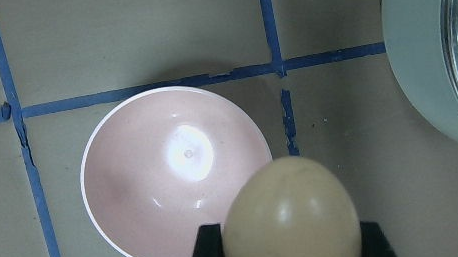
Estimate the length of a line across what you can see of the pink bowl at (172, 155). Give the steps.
Real size ≈ 14.2 cm
Edge pixels: (108, 241), (219, 96)
Apparent size = √((219 − 108)² + (241 − 96)²) = 183 px
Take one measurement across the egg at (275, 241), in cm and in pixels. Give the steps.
Real size ≈ 4.4 cm
Edge pixels: (223, 241), (360, 241)
Apparent size = 360 − 223 = 137 px
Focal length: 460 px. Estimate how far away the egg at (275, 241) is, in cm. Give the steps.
Distance = focal length × real size ÷ apparent size = 460 × 4.4 ÷ 137 = 14.8 cm
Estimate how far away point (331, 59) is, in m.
0.411
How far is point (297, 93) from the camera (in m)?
0.415
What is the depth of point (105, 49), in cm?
40.4
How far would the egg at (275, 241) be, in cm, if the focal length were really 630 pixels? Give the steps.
Distance = focal length × real size ÷ apparent size = 630 × 4.4 ÷ 137 = 20.2 cm
